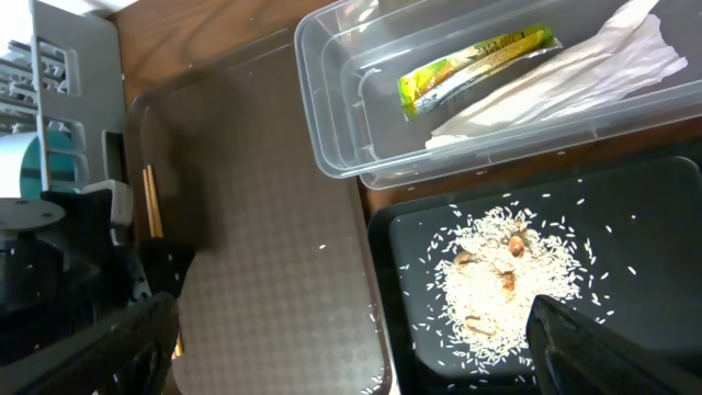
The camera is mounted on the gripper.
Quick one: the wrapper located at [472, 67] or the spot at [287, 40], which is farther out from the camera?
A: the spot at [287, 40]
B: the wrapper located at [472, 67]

A

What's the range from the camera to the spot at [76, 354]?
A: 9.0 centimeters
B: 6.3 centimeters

B

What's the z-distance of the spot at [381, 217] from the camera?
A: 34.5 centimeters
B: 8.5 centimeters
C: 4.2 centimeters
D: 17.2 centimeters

A

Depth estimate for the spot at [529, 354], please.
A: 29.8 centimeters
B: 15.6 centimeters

A

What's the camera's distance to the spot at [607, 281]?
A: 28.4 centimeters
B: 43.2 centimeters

A

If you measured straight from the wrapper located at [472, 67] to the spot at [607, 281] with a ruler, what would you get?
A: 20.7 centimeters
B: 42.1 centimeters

A

